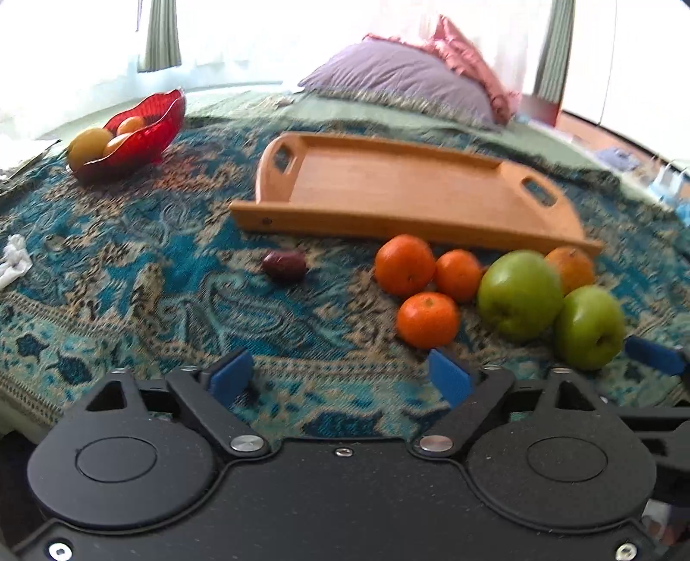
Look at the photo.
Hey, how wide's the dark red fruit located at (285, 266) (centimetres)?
3.1
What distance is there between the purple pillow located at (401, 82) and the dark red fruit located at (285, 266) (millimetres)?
933
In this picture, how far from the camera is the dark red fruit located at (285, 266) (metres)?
0.207
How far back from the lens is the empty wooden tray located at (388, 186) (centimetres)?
34.7
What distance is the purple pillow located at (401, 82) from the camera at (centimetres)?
88.7
